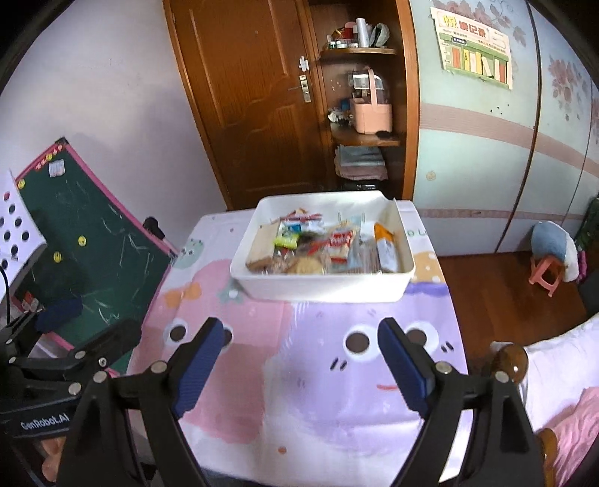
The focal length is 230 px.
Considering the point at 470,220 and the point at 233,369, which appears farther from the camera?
the point at 470,220

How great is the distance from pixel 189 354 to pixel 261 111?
158.3 cm

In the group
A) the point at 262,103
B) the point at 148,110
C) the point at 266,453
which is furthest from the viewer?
the point at 262,103

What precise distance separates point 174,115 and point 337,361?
1.553 metres

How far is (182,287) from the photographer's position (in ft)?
1.649

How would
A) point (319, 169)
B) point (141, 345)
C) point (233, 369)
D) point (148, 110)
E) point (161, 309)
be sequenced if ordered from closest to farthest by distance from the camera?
point (233, 369) → point (141, 345) → point (161, 309) → point (148, 110) → point (319, 169)

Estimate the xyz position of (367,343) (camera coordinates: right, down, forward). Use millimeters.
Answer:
(110, 140, 345)

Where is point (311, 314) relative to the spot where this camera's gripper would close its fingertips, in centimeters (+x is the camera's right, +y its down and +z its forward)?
(1.9, 6.4, 27.4)

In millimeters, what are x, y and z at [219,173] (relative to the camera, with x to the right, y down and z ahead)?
(-640, -665, 1639)

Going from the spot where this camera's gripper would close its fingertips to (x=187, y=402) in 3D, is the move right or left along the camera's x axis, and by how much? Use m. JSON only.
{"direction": "left", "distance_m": 0.045}

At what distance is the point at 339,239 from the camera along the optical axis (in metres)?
0.423

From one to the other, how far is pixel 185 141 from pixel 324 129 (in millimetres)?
930

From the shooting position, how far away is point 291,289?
388 mm

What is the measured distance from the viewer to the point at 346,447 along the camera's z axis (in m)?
0.235

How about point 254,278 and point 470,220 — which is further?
point 470,220

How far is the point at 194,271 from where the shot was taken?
1.754ft

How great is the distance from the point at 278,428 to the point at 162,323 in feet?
1.116

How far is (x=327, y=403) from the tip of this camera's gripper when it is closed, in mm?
243

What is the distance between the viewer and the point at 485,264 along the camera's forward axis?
3.694ft

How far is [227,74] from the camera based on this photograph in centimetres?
107.5

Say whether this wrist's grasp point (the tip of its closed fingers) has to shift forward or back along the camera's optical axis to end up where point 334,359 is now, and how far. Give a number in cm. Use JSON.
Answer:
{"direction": "forward", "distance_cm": 20.9}

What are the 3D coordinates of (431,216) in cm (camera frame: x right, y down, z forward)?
(68.4, -21.5, 103.8)

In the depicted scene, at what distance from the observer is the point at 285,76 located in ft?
3.578

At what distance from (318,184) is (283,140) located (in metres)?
0.425

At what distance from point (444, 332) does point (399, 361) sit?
325 mm

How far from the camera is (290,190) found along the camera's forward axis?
1.725m

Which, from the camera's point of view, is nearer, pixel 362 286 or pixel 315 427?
pixel 315 427
